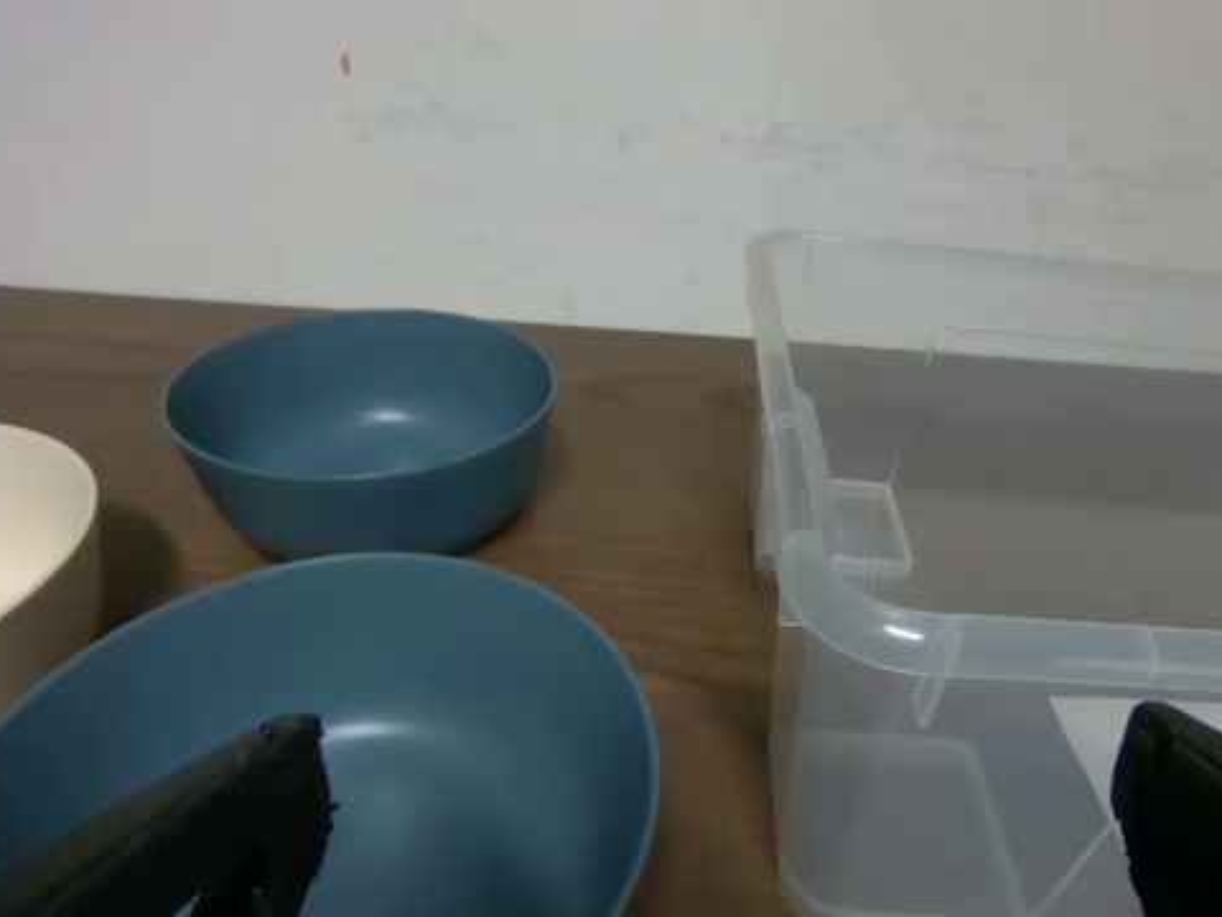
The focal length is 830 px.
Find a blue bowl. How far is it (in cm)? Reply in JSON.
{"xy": [357, 419], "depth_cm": 44.2}
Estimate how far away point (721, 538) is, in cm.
40.4
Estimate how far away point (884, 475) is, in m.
0.439
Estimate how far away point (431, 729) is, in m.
0.287
